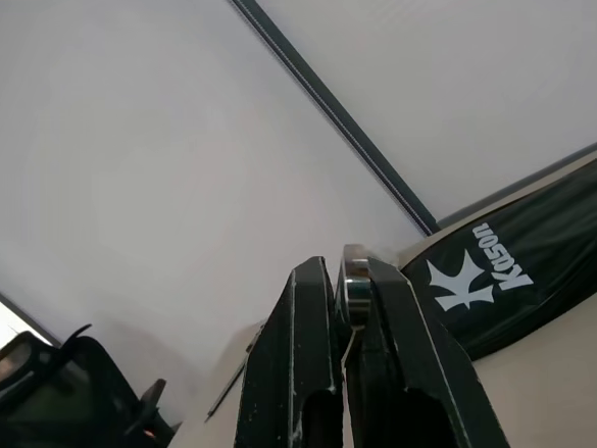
Is the separation between the point at x=362, y=442 and the camera under 10 centimetres? Return a boolean.
Answer:
true
Give the depth of the point at x=554, y=292 relative to the camera. Report lengths in cm.
Answer:
The depth at the point at x=554, y=292 is 37.8 centimetres.
Taking 3 centimetres as the threshold, is the point at x=353, y=278 beyond it from the camera? Return a boolean.
Answer:
true
How much distance separates the camera from the point at x=495, y=340 (cm)?
Answer:
The camera sees the point at x=495, y=340 at a depth of 39.7 centimetres.
I'd like the distance from the camera to the point at x=246, y=36. Report lengths in cm.
Answer:
The estimated depth of the point at x=246, y=36 from the camera is 79.9 centimetres.
